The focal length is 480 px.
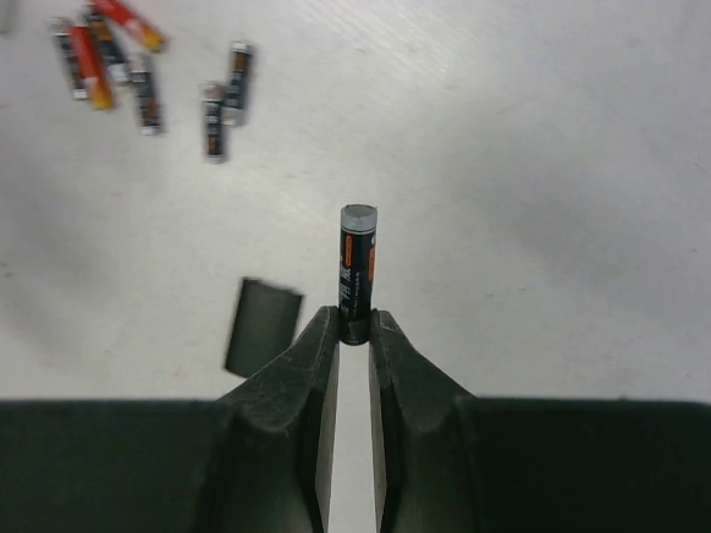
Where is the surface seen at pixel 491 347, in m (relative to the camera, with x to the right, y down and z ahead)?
(0.079, 0.047, 0.279)

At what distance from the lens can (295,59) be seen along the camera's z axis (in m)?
0.249

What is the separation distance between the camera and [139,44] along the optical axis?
26.0 cm

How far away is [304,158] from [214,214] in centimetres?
6.5

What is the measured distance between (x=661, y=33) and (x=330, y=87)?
0.524 feet

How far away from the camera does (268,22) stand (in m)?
0.246

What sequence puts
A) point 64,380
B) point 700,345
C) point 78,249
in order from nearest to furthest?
point 700,345, point 78,249, point 64,380

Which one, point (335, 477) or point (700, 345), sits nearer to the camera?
point (700, 345)

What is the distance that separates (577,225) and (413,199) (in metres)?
0.087

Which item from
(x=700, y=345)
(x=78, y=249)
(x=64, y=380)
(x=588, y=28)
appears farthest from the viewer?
(x=64, y=380)

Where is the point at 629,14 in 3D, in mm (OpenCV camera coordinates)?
(128, -117, 217)

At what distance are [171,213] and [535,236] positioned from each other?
0.209 metres

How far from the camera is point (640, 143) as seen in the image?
0.233 m

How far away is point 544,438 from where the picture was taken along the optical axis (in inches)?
1.27

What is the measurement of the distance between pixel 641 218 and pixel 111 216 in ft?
0.990

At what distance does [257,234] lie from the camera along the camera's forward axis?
283mm

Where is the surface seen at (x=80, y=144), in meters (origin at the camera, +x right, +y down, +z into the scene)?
(-0.164, -0.072, 0.284)

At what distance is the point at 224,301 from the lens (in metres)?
0.300

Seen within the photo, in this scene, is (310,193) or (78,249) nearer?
(310,193)

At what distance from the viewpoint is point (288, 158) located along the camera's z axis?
0.872 ft

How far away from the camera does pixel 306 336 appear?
0.382 ft

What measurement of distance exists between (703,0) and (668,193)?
0.288 feet
